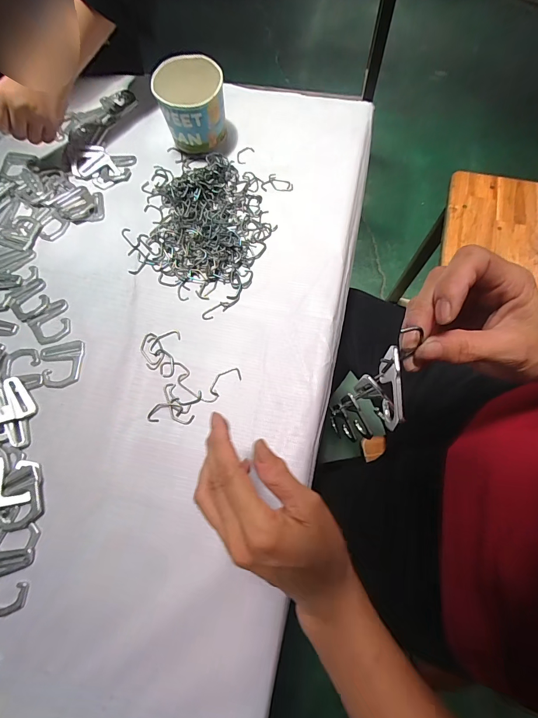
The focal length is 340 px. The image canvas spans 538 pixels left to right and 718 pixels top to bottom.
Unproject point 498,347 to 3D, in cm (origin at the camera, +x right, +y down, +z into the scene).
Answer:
(13.0, -0.6, 19.3)

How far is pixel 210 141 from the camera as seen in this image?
0.473 m

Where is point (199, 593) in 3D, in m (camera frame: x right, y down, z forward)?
(-0.060, 0.201, 0.291)

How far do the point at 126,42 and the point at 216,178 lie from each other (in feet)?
0.888

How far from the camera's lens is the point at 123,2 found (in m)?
0.436

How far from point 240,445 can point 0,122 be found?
1.619 ft

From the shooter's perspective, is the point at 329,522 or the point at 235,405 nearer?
the point at 329,522

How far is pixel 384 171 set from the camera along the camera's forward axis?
1.572 m

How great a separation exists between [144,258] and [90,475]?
0.845 feet

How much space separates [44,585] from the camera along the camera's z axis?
30.2 cm

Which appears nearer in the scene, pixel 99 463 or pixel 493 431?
pixel 493 431

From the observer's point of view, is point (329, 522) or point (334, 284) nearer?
point (329, 522)

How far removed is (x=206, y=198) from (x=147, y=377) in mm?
246

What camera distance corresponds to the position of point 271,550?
7.79 inches

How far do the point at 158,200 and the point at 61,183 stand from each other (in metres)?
0.145

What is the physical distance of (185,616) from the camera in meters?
0.285

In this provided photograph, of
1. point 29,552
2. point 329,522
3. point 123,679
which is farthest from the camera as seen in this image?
point 29,552

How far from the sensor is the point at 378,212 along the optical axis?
154.7cm

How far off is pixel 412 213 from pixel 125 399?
5.404ft

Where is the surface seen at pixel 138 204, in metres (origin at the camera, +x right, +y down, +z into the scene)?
(-0.178, -0.211, 0.461)

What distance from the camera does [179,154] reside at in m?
0.489

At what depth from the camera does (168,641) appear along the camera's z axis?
28.0 cm

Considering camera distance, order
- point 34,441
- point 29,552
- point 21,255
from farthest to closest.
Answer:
point 21,255
point 34,441
point 29,552
